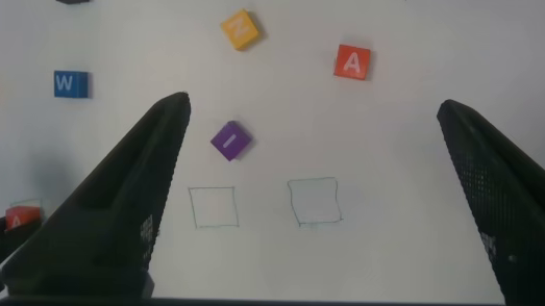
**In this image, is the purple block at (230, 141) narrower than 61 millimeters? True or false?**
True.

